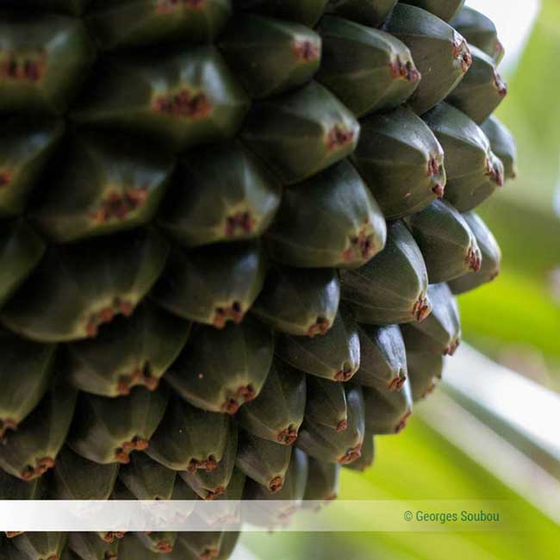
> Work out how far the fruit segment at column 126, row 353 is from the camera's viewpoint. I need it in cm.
25.2cm
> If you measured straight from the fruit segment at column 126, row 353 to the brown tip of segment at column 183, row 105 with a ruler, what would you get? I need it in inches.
1.9in
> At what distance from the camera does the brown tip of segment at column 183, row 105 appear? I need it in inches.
9.4in
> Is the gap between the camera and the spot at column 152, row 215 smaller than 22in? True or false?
true
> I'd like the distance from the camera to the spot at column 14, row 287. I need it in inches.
9.6in
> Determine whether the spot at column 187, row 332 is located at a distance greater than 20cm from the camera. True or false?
true
